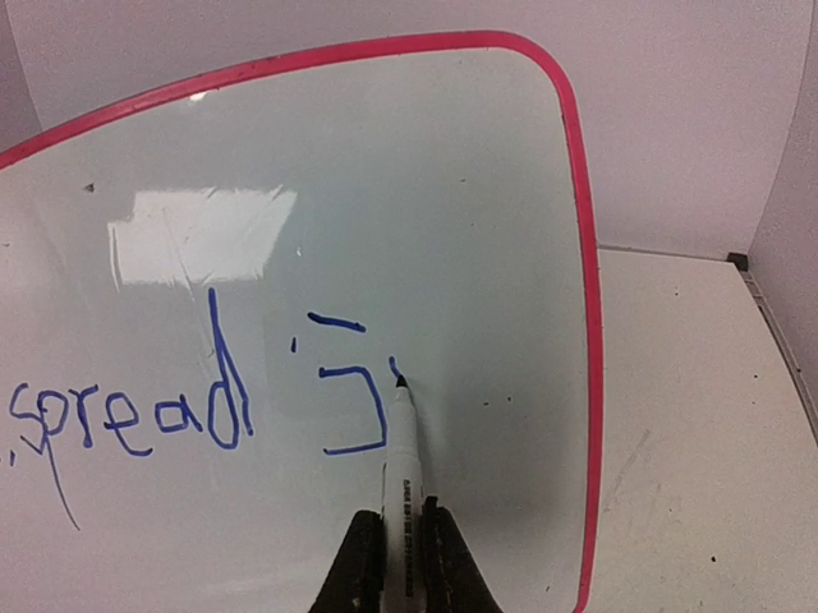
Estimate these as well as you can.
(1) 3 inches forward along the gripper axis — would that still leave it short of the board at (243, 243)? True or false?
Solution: false
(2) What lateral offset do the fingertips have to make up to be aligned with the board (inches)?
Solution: left 1.9 inches
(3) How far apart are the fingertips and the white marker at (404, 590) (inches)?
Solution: 0.9 inches
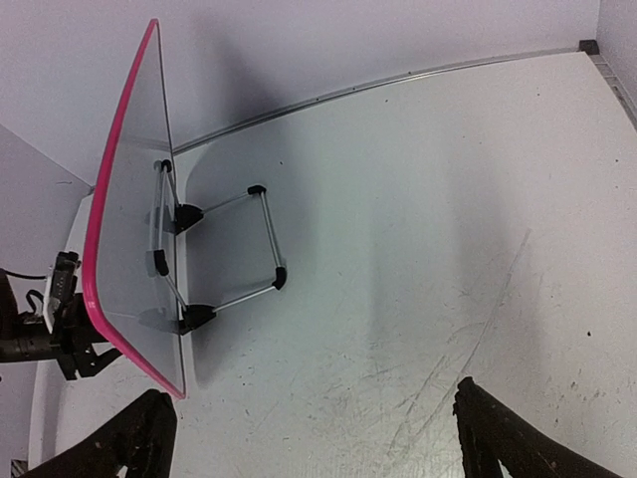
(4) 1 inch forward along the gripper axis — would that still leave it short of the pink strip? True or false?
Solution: true
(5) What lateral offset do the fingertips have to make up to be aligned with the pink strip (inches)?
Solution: left 4.1 inches
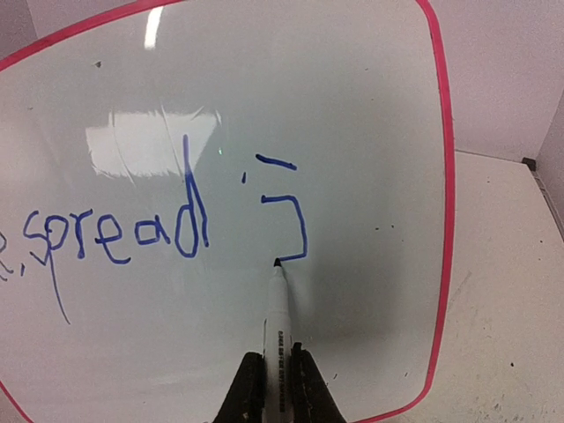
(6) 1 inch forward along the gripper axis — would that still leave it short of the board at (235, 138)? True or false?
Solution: true
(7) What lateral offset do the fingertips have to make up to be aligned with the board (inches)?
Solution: left 0.7 inches
